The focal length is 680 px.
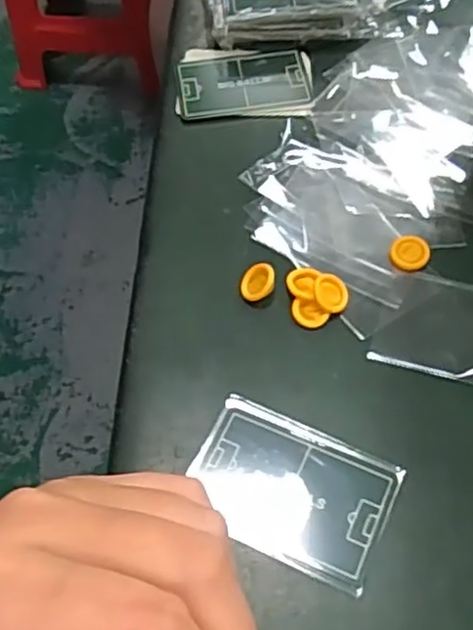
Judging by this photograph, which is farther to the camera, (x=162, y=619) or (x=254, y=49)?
(x=254, y=49)

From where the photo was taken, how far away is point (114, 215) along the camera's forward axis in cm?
135.7

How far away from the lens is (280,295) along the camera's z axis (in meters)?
0.354

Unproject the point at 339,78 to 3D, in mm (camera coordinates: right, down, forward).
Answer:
(65, -149, 433)

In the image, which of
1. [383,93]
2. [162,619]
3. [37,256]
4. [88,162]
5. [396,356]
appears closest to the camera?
[162,619]

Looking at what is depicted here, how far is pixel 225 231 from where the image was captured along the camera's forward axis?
37.9cm

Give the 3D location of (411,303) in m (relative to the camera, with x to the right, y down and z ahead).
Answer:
(0.091, -0.006, 0.353)

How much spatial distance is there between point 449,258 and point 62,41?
1392mm

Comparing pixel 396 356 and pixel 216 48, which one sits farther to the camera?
pixel 216 48

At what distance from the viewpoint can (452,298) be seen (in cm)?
35.4

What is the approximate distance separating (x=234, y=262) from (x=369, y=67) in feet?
0.532

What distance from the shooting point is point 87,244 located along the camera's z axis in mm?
1322

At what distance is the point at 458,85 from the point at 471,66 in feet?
0.066

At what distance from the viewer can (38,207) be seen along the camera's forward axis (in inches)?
55.22

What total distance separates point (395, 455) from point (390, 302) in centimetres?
8.6

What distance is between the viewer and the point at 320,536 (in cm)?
28.8

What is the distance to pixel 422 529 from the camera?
0.288 metres

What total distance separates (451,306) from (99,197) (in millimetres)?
1139

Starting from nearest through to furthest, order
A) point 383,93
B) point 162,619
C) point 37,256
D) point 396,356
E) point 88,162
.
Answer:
point 162,619 < point 396,356 < point 383,93 < point 37,256 < point 88,162

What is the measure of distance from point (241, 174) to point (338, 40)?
13.2 centimetres

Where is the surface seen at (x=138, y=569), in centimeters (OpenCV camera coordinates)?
(-2.3, 5.9, 15.3)

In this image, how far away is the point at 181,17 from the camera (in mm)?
489

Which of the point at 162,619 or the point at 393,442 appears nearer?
the point at 162,619
